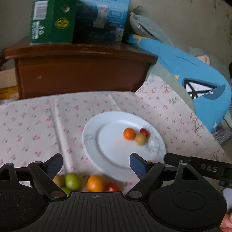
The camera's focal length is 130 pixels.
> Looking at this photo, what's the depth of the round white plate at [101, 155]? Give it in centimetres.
~26.5 cm
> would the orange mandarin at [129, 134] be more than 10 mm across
Yes
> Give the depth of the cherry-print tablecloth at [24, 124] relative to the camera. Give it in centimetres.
~29.9 cm
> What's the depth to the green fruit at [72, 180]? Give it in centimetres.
~20.1 cm
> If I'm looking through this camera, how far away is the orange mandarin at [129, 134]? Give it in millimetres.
~301 mm
